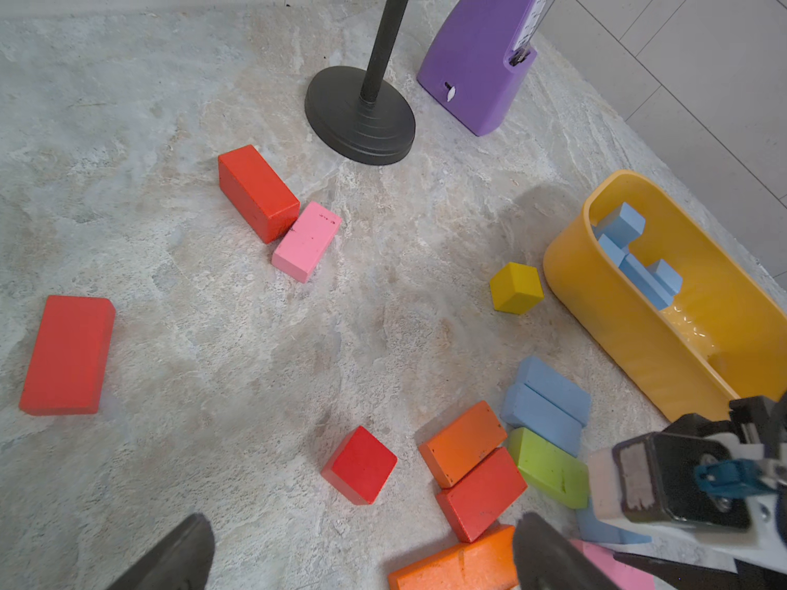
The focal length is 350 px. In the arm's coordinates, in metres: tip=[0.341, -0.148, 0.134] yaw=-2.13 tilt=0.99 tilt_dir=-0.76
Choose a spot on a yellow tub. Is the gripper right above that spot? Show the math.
Yellow tub: at (637, 334)
Where the gripper would land: (303, 522)
Error right in the image: about 0.258 m
Error up in the image: about 0.127 m
Image right, in the arm's axes = (cos(yaw), sin(yaw)) = (cos(-2.13), sin(-2.13)) = (-0.531, -0.848)
Image up, in the arm's axes = (-sin(yaw), cos(yaw)) = (0.848, -0.531)
Move = error right * image right + error up * image up = 0.258 * (-0.531, -0.848) + 0.127 * (0.848, -0.531) = (-0.029, -0.286) m
Goal = tip + move = (0.341, -0.148) + (-0.029, -0.286) = (0.312, -0.434) m
Length of the move = sqrt((-0.029)^2 + (-0.286)^2) = 0.287 m
Lined up (within 0.02 m)? 0.287 >= 0.02, so no
